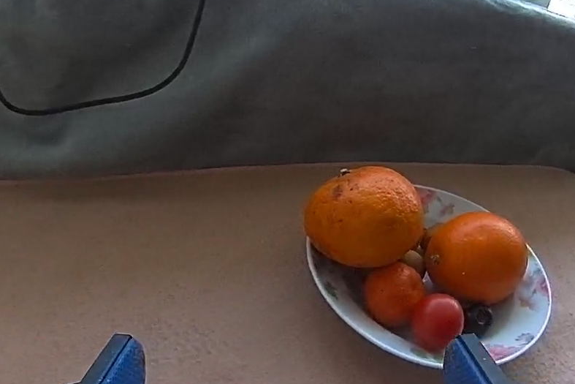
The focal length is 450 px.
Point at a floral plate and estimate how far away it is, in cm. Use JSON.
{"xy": [520, 318], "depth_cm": 27.1}
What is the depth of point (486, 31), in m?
0.349
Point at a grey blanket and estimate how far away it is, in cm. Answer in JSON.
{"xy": [317, 57], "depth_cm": 32.3}
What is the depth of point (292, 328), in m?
0.272
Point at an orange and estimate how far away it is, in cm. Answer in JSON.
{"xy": [362, 219], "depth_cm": 24.8}
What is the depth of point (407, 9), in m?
0.322
